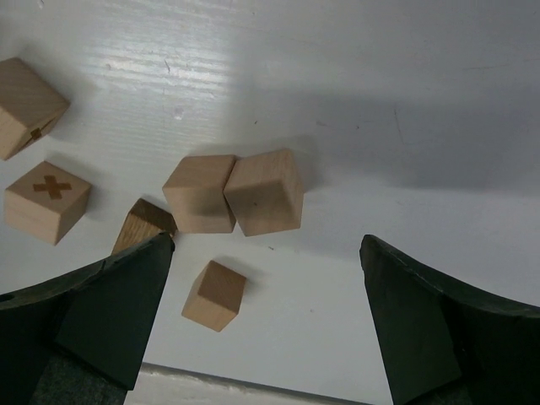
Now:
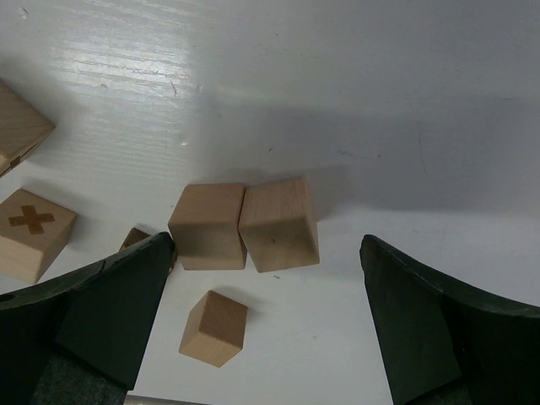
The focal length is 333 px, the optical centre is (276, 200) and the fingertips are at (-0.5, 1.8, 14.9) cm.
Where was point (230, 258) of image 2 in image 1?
[218, 221]
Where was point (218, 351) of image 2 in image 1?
[216, 315]
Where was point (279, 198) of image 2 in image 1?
[263, 166]
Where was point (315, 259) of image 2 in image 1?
[296, 223]
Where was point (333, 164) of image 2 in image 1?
[314, 136]
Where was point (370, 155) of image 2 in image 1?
[349, 127]
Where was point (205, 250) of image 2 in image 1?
[196, 212]
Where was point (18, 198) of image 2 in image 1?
[41, 169]
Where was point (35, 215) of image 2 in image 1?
[55, 184]
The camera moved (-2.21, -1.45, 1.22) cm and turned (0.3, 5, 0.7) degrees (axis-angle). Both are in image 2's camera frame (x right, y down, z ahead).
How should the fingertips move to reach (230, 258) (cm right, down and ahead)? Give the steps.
In image 1: (218, 221)
Lens distortion: small
Without the rotation = (218, 221) rotated by (-0.3, -5, -0.7) degrees = (188, 224)
Parallax in x = 188 − 230 = -42 px
Pixels from centre = 188 − 276 = -88 px
Depth = (focal length × move right − pixels from centre × move ahead) / parallax = (333 × (-2.21) − (-88) × 1.22) / (-42) = (-735.93 − (-107.36)) / (-42) = -628.57 / (-42) = 15.0 cm
Right of the camera = (x − centre x) × depth / focal length = (230 − 276) × 15.0 / 333 = -2.1 cm
Down from the camera = (y − centre y) × depth / focal length = (258 − 200) × 15.0 / 333 = 2.6 cm
Offset = (right, down, depth) − fingertips = (-2.1, 2.6, 15.0) − (-0.5, 1.8, 14.9) = (-1.6, 0.8, 0.1) cm
Between the fingers? yes
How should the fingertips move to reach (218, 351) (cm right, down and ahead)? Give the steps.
In image 1: (216, 315)
Lens distortion: small
Without the rotation = (216, 315) rotated by (-0.3, -5, -0.7) degrees = (187, 320)
Parallax in x = 187 − 218 = -31 px
Pixels from centre = 187 − 276 = -89 px
Depth = (focal length × move right − pixels from centre × move ahead) / parallax = (333 × (-2.21) − (-89) × 1.22) / (-31) = (-735.93 − (-108.58)) / (-31) = -627.35 / (-31) = 20.2 cm
Right of the camera = (x − centre x) × depth / focal length = (218 − 276) × 20.2 / 333 = -3.5 cm
Down from the camera = (y − centre y) × depth / focal length = (351 − 200) × 20.2 / 333 = 9.2 cm
Offset = (right, down, depth) − fingertips = (-3.5, 9.2, 20.2) − (-0.5, 1.8, 14.9) = (-3.0, 7.4, 5.3) cm
Between the fingers? no
